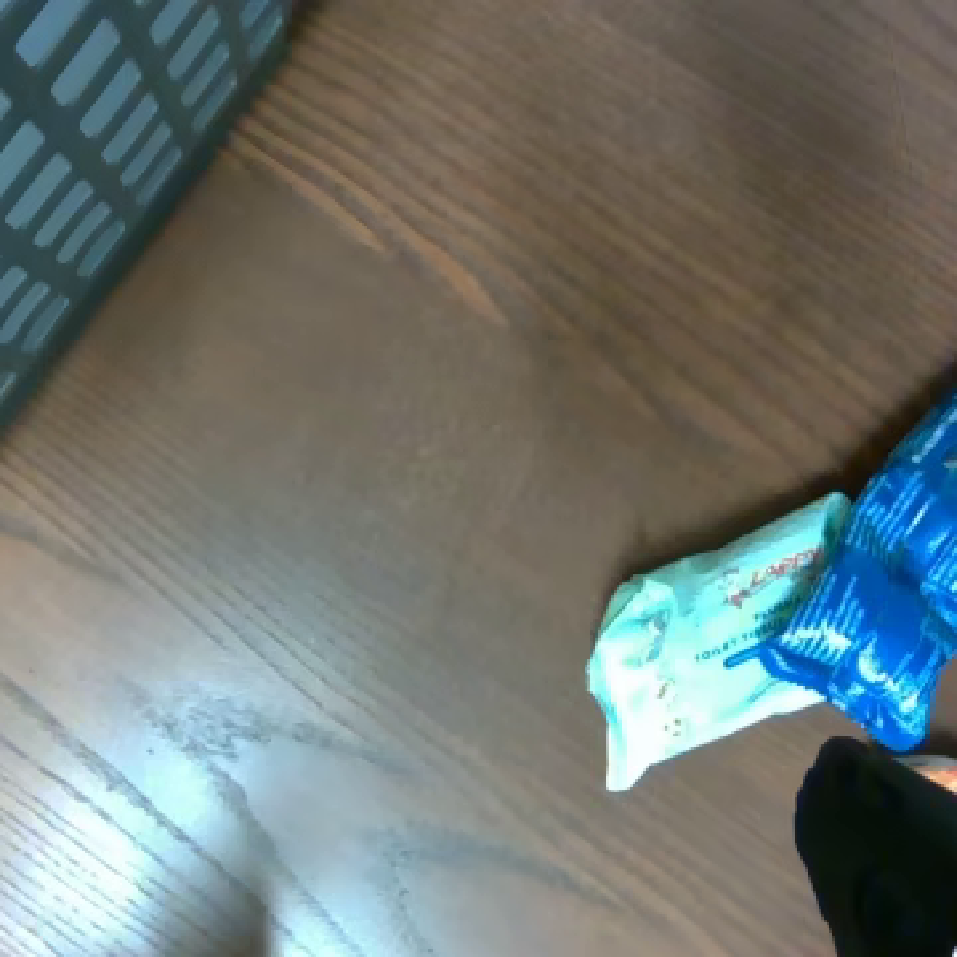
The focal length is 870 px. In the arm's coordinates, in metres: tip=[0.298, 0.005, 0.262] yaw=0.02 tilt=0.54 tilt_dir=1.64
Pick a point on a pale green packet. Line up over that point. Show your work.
Pale green packet: pixel (681, 692)
Where the gripper would land: (398, 615)
Error right in the image ≈ 0.109 m
Error up in the image ≈ -0.025 m
Image right, in the arm's axes = (cos(yaw), sin(yaw)) = (cos(0.02), sin(0.02)) = (1.000, 0.020)
Image up, in the arm's axes = (-sin(yaw), cos(yaw)) = (-0.020, 1.000)
Move = error right * image right + error up * image up = 0.109 * (1.000, 0.020) + (-0.025) * (-0.020, 1.000) = (0.110, -0.023) m
Target = tip + move = (0.298, 0.005) + (0.110, -0.023) = (0.408, -0.018) m
Distance to move = sqrt(0.110^2 + (-0.023)^2) = 0.112 m
Lined up before the move (within 0.02 m)? 0.112 >= 0.02, so no
